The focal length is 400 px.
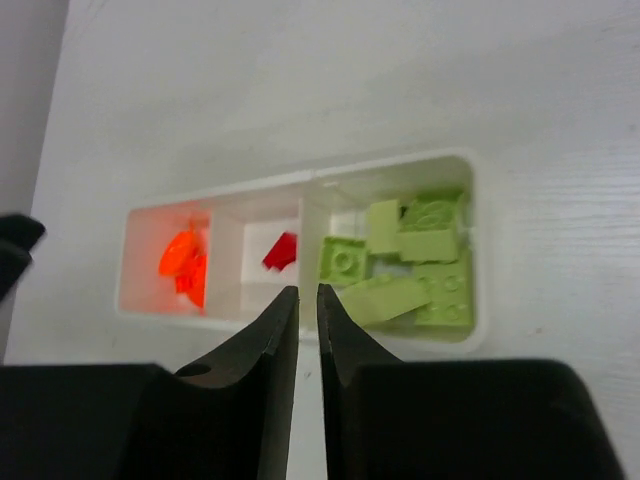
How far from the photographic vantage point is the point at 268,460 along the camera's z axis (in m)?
0.077

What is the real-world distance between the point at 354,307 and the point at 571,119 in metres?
0.160

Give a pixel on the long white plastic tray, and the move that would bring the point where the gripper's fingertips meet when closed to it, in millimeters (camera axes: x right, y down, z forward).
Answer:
(227, 264), offset (-71, -2, 169)

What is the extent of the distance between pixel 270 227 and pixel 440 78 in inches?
6.56

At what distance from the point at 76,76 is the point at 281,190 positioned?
1.672 ft

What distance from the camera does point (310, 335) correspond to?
22.3 cm

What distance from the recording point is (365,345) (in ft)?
0.290

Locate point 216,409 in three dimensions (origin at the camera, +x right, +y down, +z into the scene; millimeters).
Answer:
(-12, 20, 46)

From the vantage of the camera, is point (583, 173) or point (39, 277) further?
point (39, 277)

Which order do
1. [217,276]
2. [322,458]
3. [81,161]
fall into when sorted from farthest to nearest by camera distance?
[81,161] > [217,276] > [322,458]

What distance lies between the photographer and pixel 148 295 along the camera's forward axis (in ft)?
1.134

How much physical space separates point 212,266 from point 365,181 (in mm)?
141

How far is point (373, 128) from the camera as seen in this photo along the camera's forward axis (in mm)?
286

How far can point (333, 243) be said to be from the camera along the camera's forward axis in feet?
0.860

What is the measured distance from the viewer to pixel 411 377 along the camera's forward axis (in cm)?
3.3

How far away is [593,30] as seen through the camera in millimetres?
217

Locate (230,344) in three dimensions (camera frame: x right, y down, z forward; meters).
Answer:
(-0.021, 0.023, 0.091)

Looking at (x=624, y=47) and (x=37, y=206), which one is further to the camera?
(x=37, y=206)
